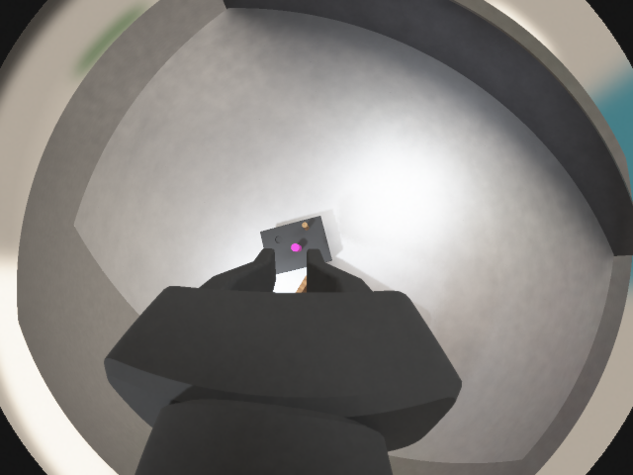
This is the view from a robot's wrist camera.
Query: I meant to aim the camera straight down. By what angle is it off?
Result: 6 deg
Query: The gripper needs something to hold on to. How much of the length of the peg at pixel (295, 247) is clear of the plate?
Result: 3.0 cm
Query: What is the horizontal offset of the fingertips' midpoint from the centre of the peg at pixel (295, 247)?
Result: 2.4 cm
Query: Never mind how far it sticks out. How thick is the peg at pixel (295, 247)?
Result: 1.0 cm
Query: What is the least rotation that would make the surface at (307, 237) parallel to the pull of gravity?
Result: 90 deg
